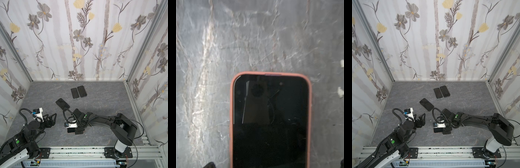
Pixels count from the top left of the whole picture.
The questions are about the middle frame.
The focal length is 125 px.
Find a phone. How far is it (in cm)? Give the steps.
Pixel: (270, 126)
Edge pixels: (229, 142), (309, 143)
Apparent span = √((309 − 229)² + (143 − 142)²) = 80 px
True span ≈ 8.1 cm
Distance = focal length × true span / apparent span = 125 × 8.1 / 80 = 12.7 cm
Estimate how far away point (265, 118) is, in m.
0.12
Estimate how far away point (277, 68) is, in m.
0.12
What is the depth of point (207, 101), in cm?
11.5
